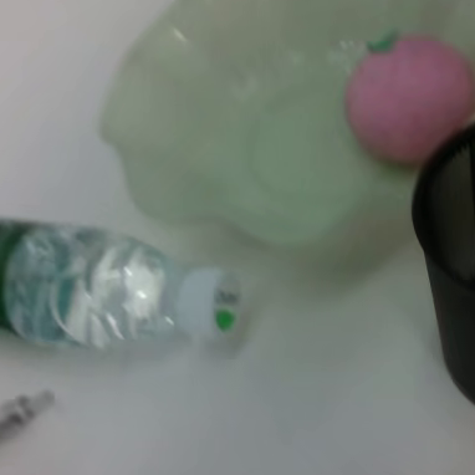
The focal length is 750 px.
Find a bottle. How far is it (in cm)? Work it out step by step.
Location: (60, 285)
Opposite edges: (60, 345), (71, 227)
Size in pixels = √((71 - 60)² + (345 - 227)²) = 119 px
Actual size ≈ 5.5 cm
Depth = focal length · actual size / size in pixels = 750 · 5.5 / 119 = 34.7 cm
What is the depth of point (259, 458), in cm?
32.9
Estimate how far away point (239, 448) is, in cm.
33.4
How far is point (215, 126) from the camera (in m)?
0.432
